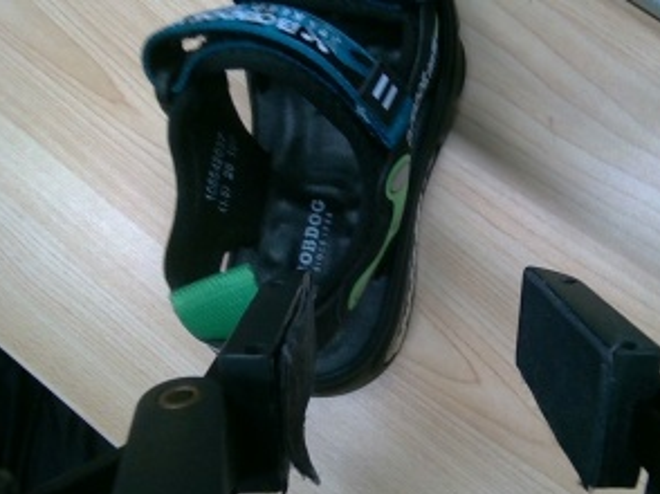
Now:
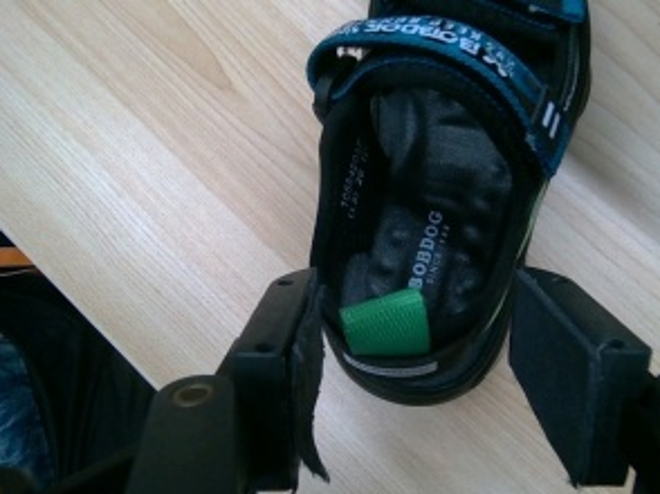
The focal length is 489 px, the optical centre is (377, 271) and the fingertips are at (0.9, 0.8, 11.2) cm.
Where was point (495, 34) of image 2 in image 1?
[323, 15]
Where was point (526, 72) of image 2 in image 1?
[355, 48]
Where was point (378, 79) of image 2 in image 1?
[207, 68]
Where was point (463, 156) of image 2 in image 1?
[341, 143]
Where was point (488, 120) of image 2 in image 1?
[317, 97]
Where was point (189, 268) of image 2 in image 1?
[97, 283]
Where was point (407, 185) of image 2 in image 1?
[289, 177]
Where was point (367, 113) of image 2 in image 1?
[223, 106]
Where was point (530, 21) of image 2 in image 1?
[376, 3]
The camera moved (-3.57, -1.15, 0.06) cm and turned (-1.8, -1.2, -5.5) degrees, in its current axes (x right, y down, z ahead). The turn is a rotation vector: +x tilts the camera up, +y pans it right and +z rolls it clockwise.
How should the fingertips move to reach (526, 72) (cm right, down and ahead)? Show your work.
In image 1: (355, 48)
Lens distortion: small
Corrected for the turn = (355, 48) rotated by (1.8, 1.2, 5.5) degrees = (388, 29)
Disparity in x = 388 - 526 = -138 px
Pixels from centre = 388 - 377 = 11 px
Depth = (focal length · move right - pixels from centre · move ahead) / disparity = (489 · (-3.57) - 11 · 0.06) / (-138) = (-1745.73 - 0.66) / (-138) = -1746.39 / (-138) = 12.7 cm
Right of the camera = (x - centre x) · depth / focal length = (526 - 377) · 12.7 / 489 = 3.9 cm
Down from the camera = (y - centre y) · depth / focal length = (72 - 271) · 12.7 / 489 = -5.2 cm
From the fingertips = (right, down, depth) - fingertips = (3.9, -5.2, 12.7) - (0.9, 0.8, 11.2) = (3.0, -6.0, 1.5) cm
Between the fingers? no
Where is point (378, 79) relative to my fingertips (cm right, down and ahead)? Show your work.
In image 1: (207, 68)
Lens distortion: small
Corrected for the turn = (207, 68) rotated by (1.8, 1.2, 5.5) degrees = (237, 36)
Disparity in x = 237 - 378 = -141 px
Pixels from centre = 237 - 377 = -140 px
Depth = (focal length · move right - pixels from centre · move ahead) / disparity = (489 · (-3.57) - (-140) · 0.06) / (-141) = (-1745.73 - (-8.4)) / (-141) = -1737.33 / (-141) = 12.3 cm
Right of the camera = (x - centre x) · depth / focal length = (378 - 377) · 12.3 / 489 = 0.0 cm
Down from the camera = (y - centre y) · depth / focal length = (79 - 271) · 12.3 / 489 = -4.8 cm
From the fingertips = (right, down, depth) - fingertips = (0.0, -4.8, 12.3) - (0.9, 0.8, 11.2) = (-0.9, -5.6, 1.1) cm
Between the fingers? no
